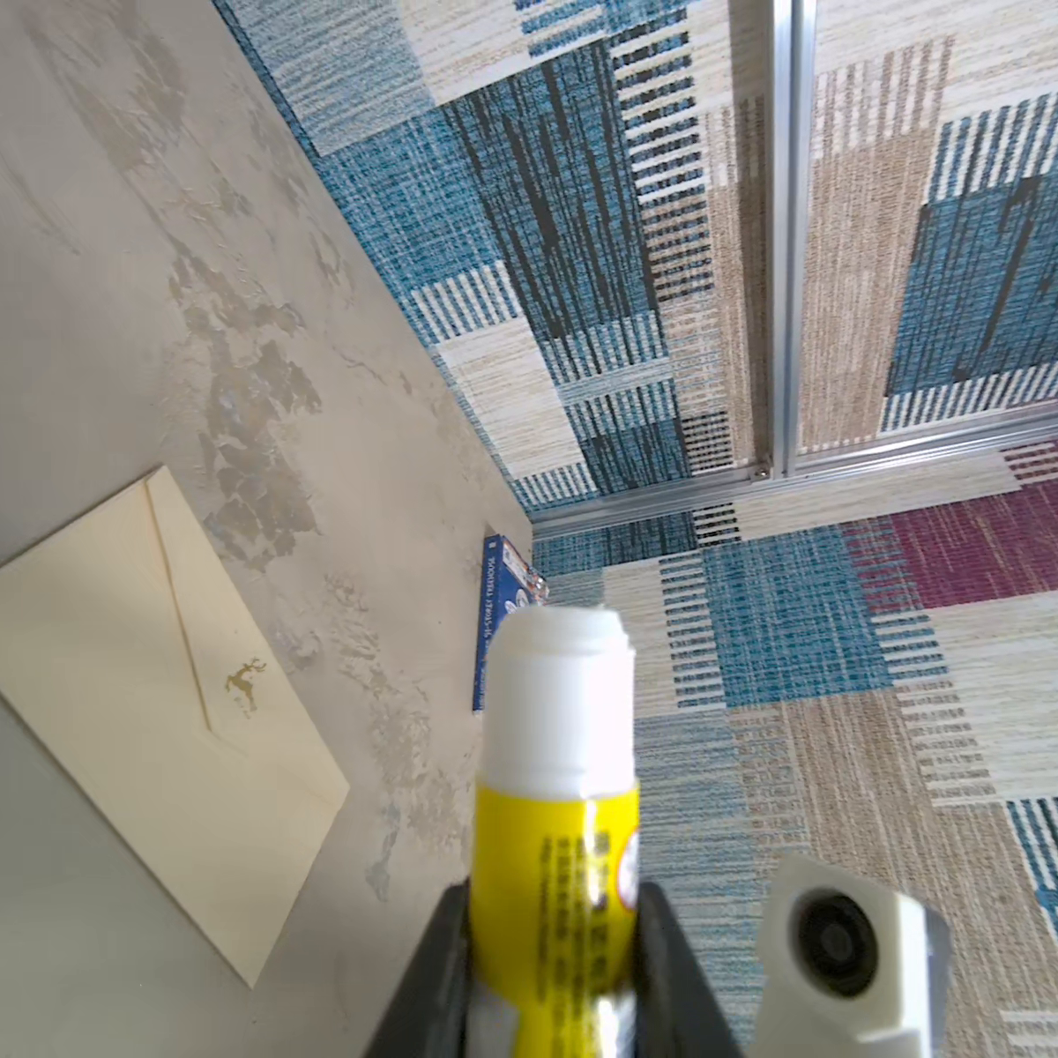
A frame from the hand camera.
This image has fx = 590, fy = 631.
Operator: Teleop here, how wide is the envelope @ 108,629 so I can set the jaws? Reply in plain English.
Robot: About 111 millimeters, judging by the image.
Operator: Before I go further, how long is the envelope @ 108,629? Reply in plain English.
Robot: I'd put the envelope @ 108,629 at 216 millimeters.
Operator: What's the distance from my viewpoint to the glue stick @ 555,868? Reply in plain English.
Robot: 76 millimeters from the camera.
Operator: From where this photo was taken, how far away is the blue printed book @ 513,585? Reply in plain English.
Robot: 688 millimeters or so.
